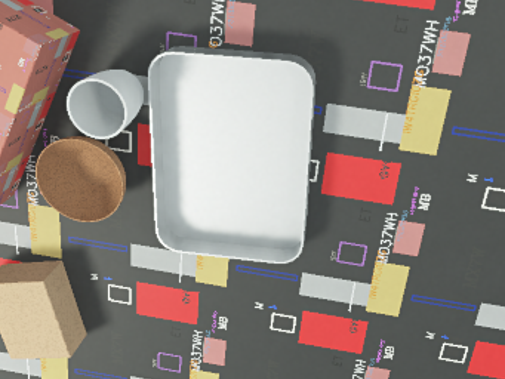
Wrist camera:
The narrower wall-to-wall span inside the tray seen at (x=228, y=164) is 13.3 centimeters.
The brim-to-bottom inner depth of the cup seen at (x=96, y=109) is 4.7 centimeters.
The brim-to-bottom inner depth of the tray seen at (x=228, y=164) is 2.3 centimeters.
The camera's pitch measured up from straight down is 27 deg.
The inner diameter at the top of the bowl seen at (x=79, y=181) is 7.8 centimeters.
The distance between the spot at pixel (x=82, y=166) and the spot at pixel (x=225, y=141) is 14.2 centimeters.
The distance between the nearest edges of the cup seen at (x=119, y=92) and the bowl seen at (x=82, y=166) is 1.4 centimeters.
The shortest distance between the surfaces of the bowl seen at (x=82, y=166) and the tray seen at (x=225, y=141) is 2.4 centimeters.
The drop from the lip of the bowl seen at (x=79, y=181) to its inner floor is 3.4 centimeters.
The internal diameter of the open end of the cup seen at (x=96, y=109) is 4.6 centimeters.
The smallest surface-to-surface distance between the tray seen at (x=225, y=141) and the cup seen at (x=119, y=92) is 1.0 centimeters.
